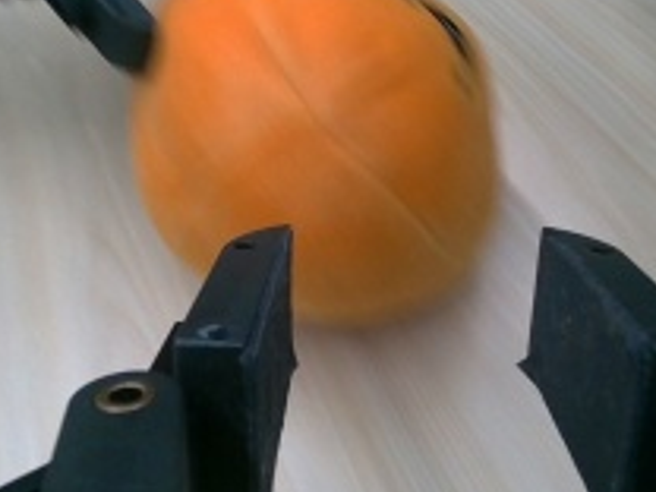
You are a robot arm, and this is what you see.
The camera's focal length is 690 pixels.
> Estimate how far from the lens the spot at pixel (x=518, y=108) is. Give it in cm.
Maybe 31.8 cm.
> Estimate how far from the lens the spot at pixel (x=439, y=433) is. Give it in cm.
Maybe 22.0 cm.
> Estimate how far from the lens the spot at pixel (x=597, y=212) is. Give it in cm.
Maybe 27.3 cm.
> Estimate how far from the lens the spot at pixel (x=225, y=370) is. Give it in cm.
Maybe 6.9 cm.
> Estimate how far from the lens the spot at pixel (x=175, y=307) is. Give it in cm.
Maybe 26.2 cm.
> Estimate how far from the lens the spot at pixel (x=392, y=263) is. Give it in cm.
Maybe 17.4 cm.
